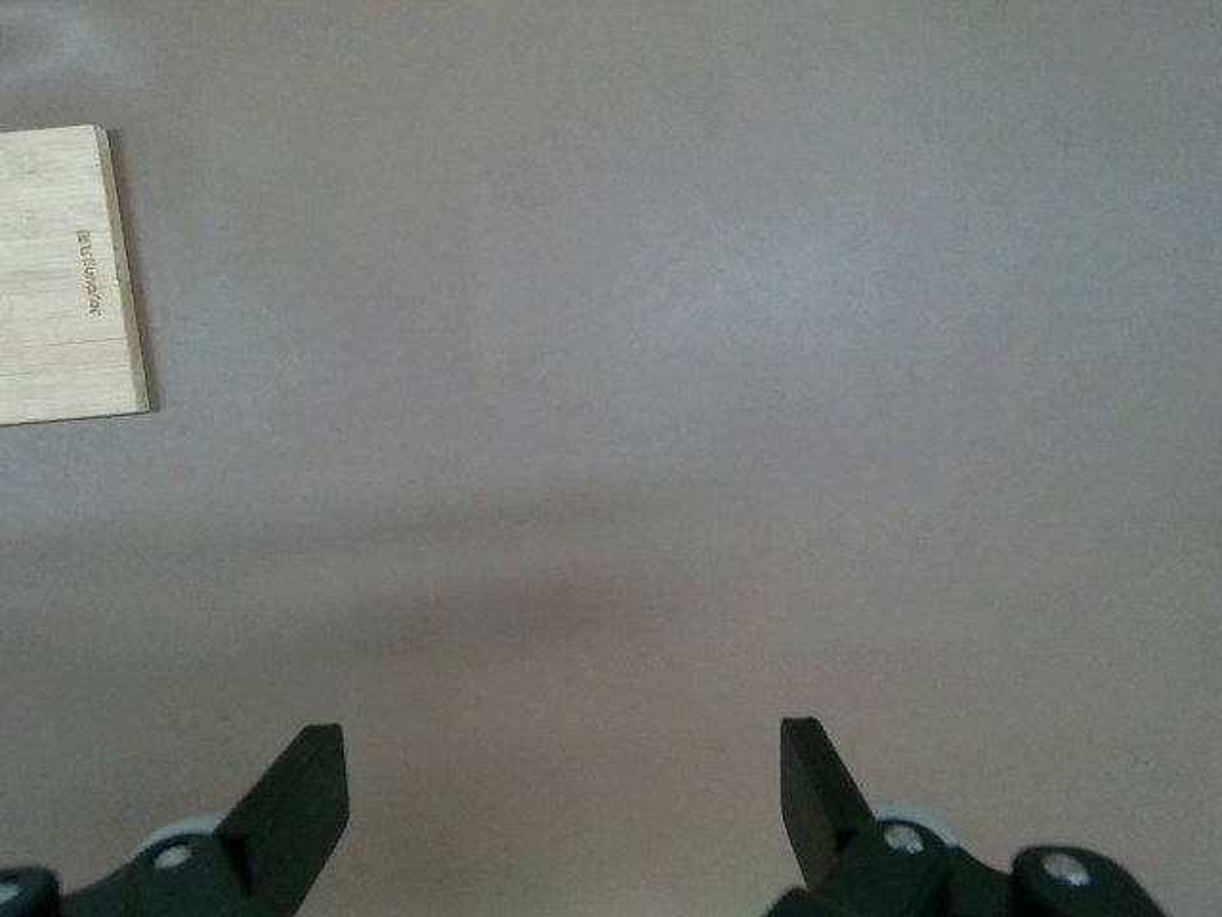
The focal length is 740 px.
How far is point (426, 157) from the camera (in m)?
0.615
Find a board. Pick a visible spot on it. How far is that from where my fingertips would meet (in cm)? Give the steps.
Where the fingertips would meet: pixel (566, 730), depth ≈ 16.4 cm
Board: pixel (69, 339), depth ≈ 63.0 cm
Forward = object depth − fingertip depth = 63.0 − 16.4 = 46.6 cm
Right of the fingertips ≈ -45.9 cm
Down from the fingertips ≈ -16.5 cm
Straight-line distance = √(forward² + right² + down²) = √(46.6² + (-45.9)² + (-16.5)²) = 67.5 cm
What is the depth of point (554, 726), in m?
0.659
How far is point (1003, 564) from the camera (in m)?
0.625
